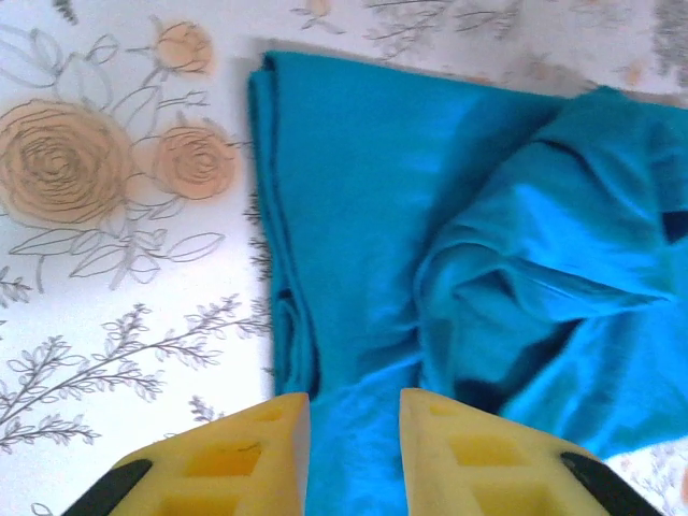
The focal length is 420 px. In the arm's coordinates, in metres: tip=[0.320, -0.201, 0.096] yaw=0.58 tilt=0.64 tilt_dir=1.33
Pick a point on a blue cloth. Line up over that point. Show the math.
Blue cloth: at (478, 246)
Going straight down, the gripper lands at: (255, 341)
Error right in the picture ~ 0.087 m
Error up in the picture ~ 0.035 m
Picture right, in the arm's axes = (cos(yaw), sin(yaw)) = (cos(0.58), sin(0.58)) = (0.836, 0.548)
Picture up, in the arm's axes = (-sin(yaw), cos(yaw)) = (-0.548, 0.836)
Move = error right * picture right + error up * picture up = 0.087 * (0.836, 0.548) + 0.035 * (-0.548, 0.836) = (0.054, 0.077) m
Target = tip + move = (0.320, -0.201) + (0.054, 0.077) = (0.374, -0.124) m
Distance to move = sqrt(0.054**2 + 0.077**2) = 0.094 m
Lined up before moving (within 0.02 m)? 0.094 >= 0.02, so no
